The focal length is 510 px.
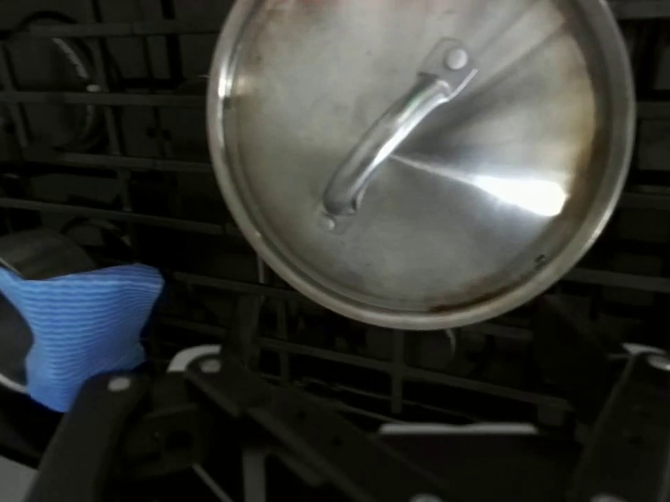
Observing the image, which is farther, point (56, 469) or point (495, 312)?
point (495, 312)

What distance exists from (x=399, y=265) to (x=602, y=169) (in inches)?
3.78

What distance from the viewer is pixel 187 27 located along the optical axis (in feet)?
1.248

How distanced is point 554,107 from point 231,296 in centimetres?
33.7

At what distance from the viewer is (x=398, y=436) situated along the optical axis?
99 mm

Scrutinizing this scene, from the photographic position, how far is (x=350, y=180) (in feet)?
0.657

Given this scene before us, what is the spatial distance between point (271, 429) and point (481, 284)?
0.184 metres

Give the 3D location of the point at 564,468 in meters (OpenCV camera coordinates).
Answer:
(0.038, 0.037, 0.088)

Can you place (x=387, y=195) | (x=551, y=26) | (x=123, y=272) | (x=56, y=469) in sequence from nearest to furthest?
(x=56, y=469) < (x=551, y=26) < (x=387, y=195) < (x=123, y=272)

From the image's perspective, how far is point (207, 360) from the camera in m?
0.113

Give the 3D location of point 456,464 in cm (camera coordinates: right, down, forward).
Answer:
(2.1, 3.6, 8.8)

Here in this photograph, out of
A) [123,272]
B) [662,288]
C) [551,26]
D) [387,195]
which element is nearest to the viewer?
[551,26]

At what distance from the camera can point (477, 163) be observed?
224mm

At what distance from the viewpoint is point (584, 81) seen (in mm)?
210

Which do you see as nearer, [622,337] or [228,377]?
[228,377]

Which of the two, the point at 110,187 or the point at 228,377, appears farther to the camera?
the point at 110,187

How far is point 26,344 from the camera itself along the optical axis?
53.0 centimetres

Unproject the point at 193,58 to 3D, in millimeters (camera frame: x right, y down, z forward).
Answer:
(-111, -151, 394)

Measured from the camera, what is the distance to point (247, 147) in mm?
265

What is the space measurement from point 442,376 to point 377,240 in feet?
0.635

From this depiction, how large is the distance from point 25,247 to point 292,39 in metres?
0.336

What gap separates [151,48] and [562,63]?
322mm

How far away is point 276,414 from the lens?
90mm
